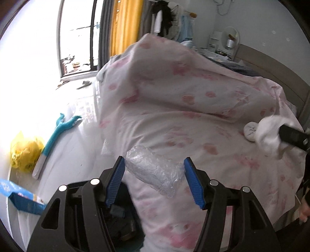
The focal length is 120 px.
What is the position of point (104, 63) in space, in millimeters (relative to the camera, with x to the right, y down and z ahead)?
(-745, -978, 1490)

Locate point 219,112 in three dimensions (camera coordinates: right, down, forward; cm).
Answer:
(17.5, -4.2, 28.1)

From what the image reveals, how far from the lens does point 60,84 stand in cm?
141.6

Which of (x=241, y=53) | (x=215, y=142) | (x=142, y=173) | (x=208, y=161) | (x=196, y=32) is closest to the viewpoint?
(x=142, y=173)

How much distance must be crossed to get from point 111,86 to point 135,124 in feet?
0.414

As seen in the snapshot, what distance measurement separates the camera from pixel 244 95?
0.266 metres

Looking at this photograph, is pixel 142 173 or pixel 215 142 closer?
pixel 142 173

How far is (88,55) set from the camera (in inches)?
63.70

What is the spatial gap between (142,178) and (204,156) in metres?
0.125

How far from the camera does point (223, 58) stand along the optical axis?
1.573 m

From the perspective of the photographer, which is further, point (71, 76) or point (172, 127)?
point (71, 76)

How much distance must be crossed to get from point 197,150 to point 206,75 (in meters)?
0.239

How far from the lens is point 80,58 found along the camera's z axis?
6.425ft

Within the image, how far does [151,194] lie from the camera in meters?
0.166

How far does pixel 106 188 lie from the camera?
0.069m

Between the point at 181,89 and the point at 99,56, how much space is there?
171.2cm

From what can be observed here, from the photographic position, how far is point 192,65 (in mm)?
307
